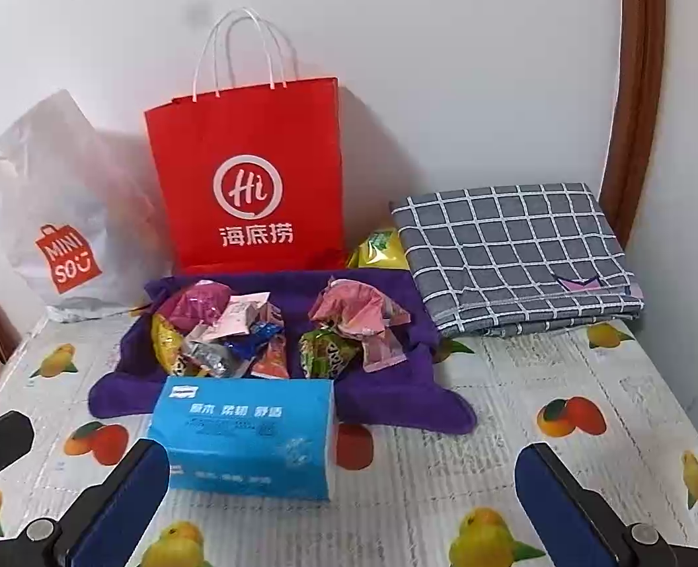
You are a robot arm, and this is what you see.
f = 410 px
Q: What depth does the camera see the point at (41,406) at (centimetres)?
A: 37.2 centimetres
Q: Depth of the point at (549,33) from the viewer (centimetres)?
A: 46.2 centimetres
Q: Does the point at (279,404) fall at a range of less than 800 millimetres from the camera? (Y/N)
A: Y
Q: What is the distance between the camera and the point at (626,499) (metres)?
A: 0.259 metres
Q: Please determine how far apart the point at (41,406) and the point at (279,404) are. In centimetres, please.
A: 32.7 centimetres
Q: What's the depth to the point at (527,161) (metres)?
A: 0.577 metres
